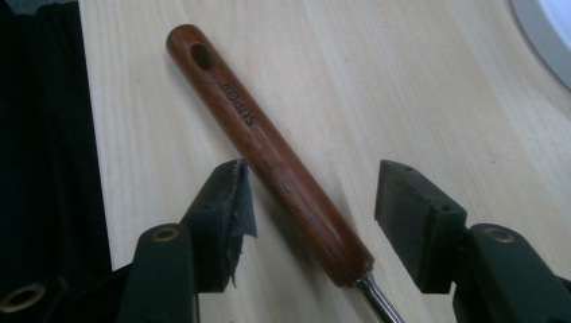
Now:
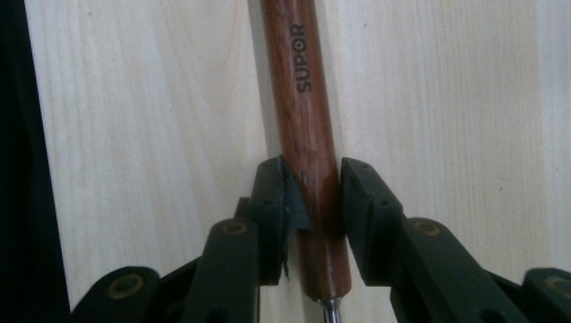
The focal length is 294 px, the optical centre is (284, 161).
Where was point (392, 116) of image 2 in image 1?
[384, 119]
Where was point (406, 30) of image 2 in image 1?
[375, 58]
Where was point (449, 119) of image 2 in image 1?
[429, 114]
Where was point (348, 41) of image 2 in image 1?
[335, 71]
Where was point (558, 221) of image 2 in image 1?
[552, 181]
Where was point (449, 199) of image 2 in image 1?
[453, 178]
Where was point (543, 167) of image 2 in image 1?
[518, 139]
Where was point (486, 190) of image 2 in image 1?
[481, 165]
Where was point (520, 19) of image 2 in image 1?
[454, 41]
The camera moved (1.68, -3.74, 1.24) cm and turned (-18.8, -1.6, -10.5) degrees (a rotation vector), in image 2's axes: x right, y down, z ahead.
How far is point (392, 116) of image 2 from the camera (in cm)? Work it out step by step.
In image 1: (384, 119)
Lens distortion: small
With the camera's turn undone = (384, 119) rotated by (18.8, 1.6, 10.5) degrees = (420, 34)
Disparity in y = 34 - 116 = -82 px
Pixels from centre = 34 - 161 = -127 px
Depth = (focal length · move down - pixels from centre · move ahead) / disparity = (294 · (-3.74) - (-127) · 1.24) / (-82) = (-1099.56 - (-157.48)) / (-82) = -942.08 / (-82) = 11.5 cm
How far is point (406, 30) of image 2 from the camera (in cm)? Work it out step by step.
In image 1: (375, 58)
Lens distortion: small
With the camera's turn undone = (375, 58) rotated by (18.8, 1.6, 10.5) degrees = (433, -46)
Disparity in y = -46 - 30 = -76 px
Pixels from centre = -46 - 161 = -207 px
Depth = (focal length · move down - pixels from centre · move ahead) / disparity = (294 · (-3.74) - (-207) · 1.24) / (-76) = (-1099.56 - (-256.68)) / (-76) = -842.88 / (-76) = 11.1 cm
